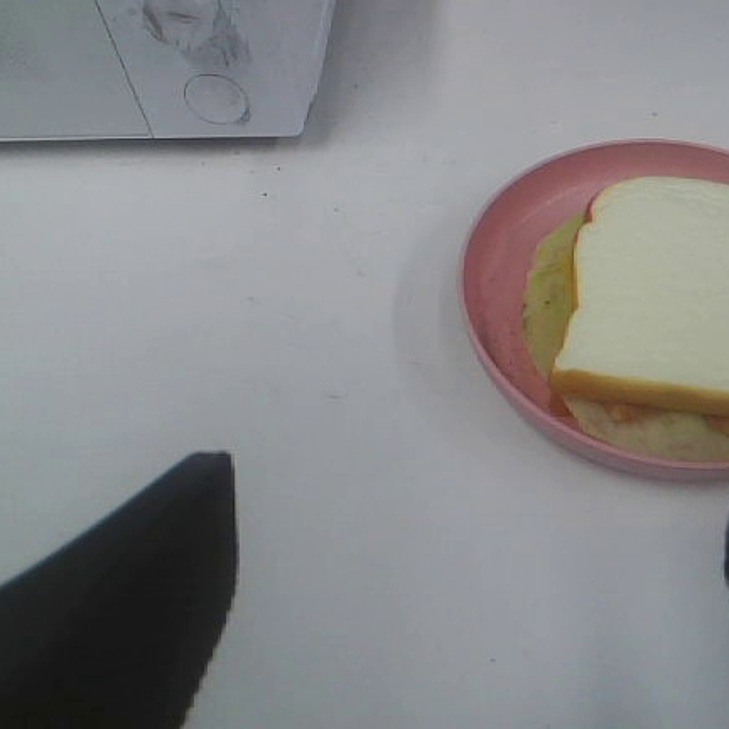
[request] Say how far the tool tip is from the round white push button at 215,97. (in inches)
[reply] 17 in
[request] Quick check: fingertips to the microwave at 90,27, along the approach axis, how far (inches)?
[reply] 15 in
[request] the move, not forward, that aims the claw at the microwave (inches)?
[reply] 8 in to the left and 2 in up
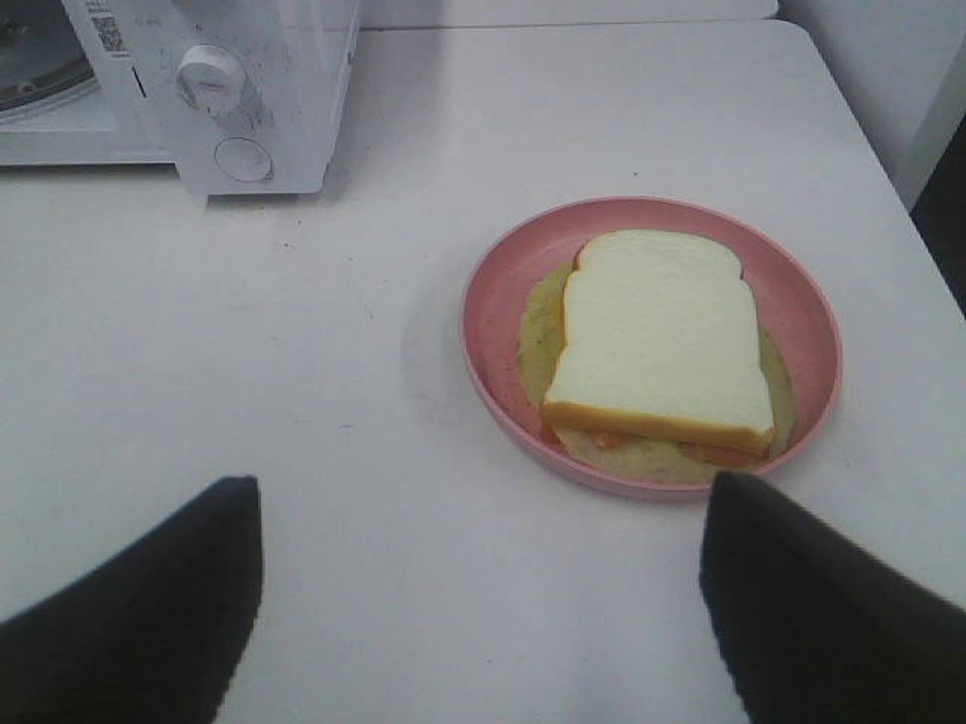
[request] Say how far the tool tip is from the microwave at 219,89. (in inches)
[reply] 16 in
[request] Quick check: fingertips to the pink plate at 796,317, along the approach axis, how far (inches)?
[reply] 12 in
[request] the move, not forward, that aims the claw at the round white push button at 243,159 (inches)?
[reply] 6 in to the left and 0 in up
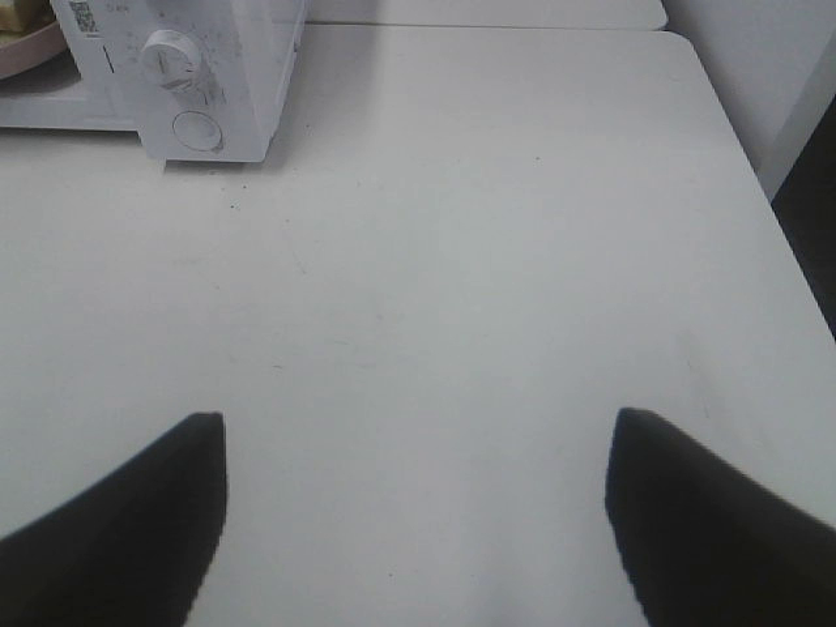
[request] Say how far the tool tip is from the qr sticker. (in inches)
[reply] 17 in
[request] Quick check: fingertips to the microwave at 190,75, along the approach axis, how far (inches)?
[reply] 14 in
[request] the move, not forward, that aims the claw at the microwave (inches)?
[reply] 6 in to the left and 2 in up
